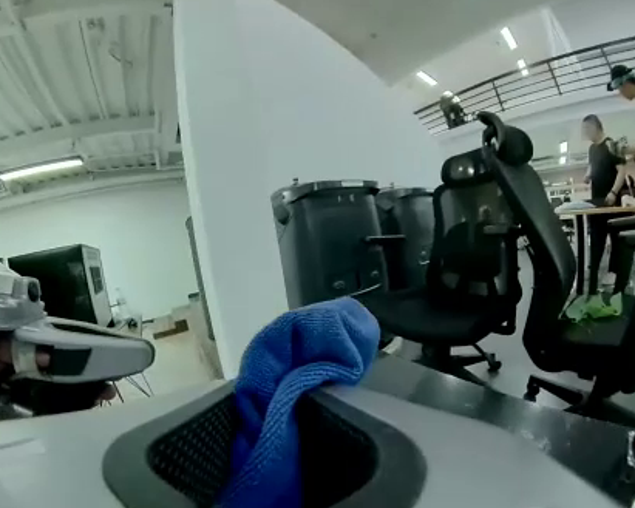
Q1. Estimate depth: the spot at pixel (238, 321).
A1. 68.6 cm.

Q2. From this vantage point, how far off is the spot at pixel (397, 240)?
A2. 116.1 cm.

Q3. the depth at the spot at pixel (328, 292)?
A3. 108.0 cm.

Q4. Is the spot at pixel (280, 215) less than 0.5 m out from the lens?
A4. No.

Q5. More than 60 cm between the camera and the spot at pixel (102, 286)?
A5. Yes.

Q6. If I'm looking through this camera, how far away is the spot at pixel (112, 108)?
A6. 175.7 cm.

